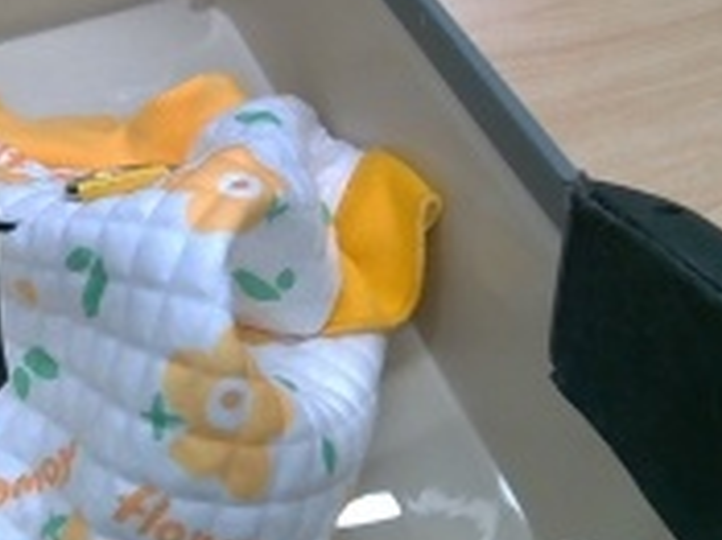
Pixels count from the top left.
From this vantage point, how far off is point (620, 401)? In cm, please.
9.5
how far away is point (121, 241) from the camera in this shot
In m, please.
0.171
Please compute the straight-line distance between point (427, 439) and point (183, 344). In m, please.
0.111
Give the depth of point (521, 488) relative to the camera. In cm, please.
24.4
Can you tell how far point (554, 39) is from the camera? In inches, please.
14.1
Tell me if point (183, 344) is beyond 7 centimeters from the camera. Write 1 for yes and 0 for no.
1
